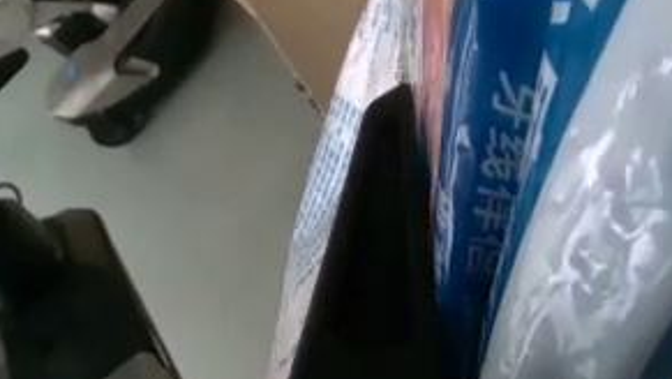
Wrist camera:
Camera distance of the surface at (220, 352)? 164.7 cm.
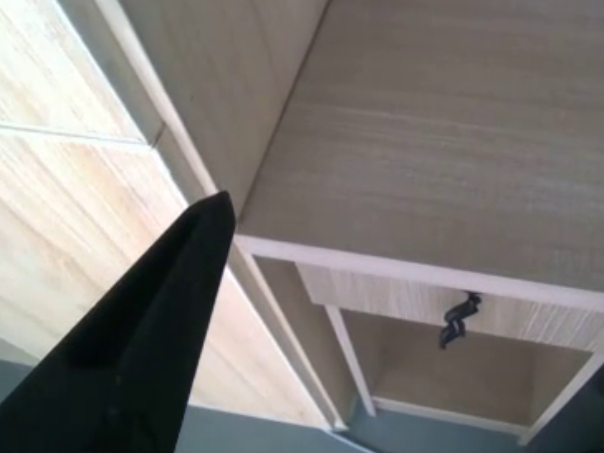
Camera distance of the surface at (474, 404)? 84.6 cm.
